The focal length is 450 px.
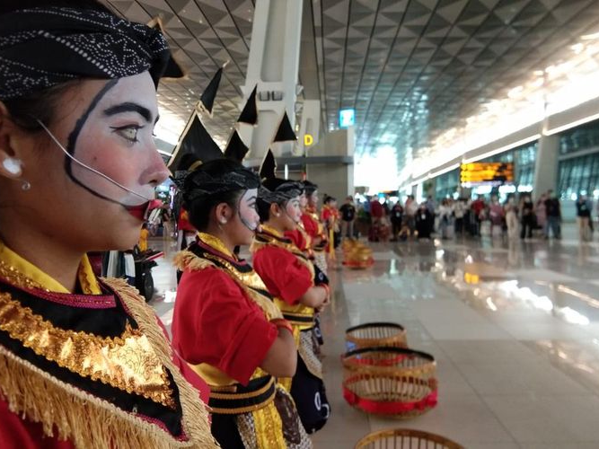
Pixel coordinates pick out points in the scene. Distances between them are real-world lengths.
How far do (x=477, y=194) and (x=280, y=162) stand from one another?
22683 mm

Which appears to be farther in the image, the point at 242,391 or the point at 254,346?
the point at 242,391

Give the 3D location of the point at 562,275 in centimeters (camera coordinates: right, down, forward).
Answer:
(511, 98, 878)

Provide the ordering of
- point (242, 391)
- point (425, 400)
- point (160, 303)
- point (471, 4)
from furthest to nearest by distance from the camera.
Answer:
point (471, 4)
point (160, 303)
point (425, 400)
point (242, 391)

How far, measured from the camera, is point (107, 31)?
2.60ft

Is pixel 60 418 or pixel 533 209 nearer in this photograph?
pixel 60 418

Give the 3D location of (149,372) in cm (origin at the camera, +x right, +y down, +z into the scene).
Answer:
(-28, 28, 85)

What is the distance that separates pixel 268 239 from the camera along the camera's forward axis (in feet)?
9.78

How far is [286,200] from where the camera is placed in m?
3.62

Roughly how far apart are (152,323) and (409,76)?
66.1 ft

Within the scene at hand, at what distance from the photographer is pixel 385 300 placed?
708 cm

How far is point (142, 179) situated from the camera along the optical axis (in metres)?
0.83

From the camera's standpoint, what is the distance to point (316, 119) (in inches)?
831

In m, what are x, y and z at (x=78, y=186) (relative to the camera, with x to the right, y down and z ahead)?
(-0.38, -0.06, 0.77)

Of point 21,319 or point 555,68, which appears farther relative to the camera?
point 555,68

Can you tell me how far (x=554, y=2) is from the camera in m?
12.3

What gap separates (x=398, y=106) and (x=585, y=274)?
18055mm

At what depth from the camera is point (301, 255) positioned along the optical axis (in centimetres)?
314

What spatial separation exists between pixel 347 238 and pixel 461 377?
41.2ft

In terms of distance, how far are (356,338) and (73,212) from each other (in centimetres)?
368

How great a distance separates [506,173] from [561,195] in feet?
11.3

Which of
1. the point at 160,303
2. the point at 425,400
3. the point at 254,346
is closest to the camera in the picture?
the point at 254,346

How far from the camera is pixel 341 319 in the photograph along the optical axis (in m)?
6.05
